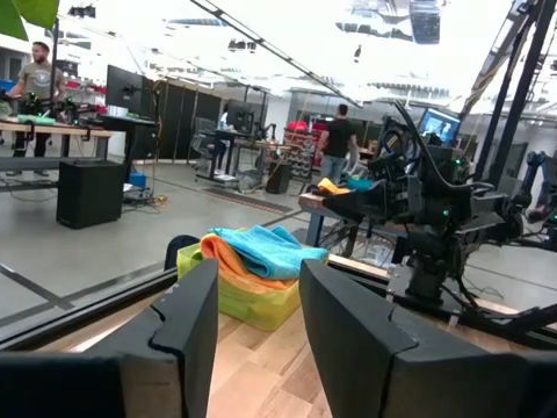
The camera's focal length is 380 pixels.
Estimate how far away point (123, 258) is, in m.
2.865
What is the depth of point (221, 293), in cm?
55.8
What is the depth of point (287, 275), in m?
0.561
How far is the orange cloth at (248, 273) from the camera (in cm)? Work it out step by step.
Actual size ≈ 12.9 cm
Opposite edges: (201, 246), (277, 290)
Size in the image = √((277 − 201)² + (290 − 246)²) = 88 px
Distance from the camera = focal length × actual size / size in the image = 380 × 12.9 / 88 = 55.7 cm
